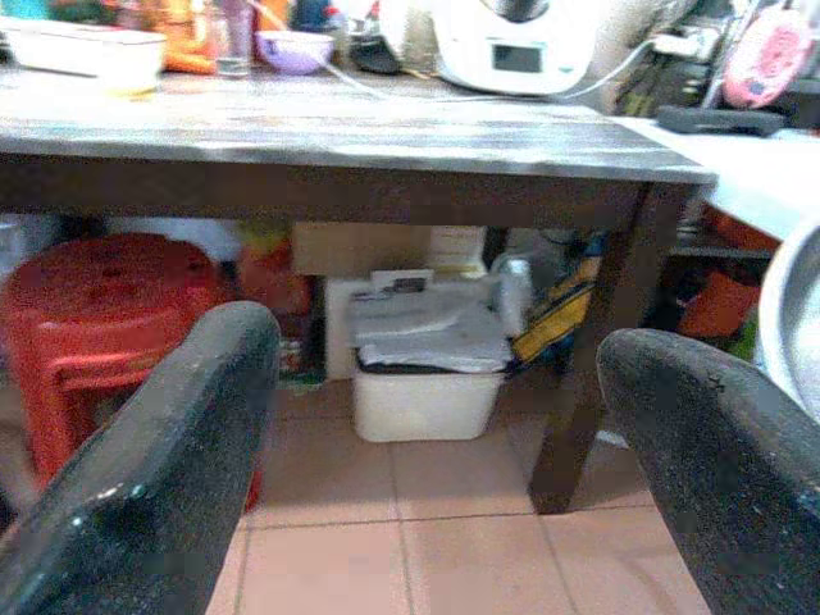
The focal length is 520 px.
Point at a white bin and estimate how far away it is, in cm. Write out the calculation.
Position in the image: (400, 406)
Edges: (355, 403), (492, 409)
Apparent size = √((492 − 355)² + (409 − 403)²) = 137 px
True size ≈ 29.1 cm
Distance = focal length × true size ÷ apparent size = 520 × 29.1 ÷ 137 = 110.5 cm
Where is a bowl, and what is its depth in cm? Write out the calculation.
Position in the image: (291, 51)
Edges: (260, 53), (331, 53)
Apparent size = 331 − 260 = 71 px
True size ≈ 12.6 cm
Distance = focal length × true size ÷ apparent size = 520 × 12.6 ÷ 71 = 92.3 cm
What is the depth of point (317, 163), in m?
0.54
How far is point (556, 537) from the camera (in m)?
0.97
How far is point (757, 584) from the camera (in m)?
0.07
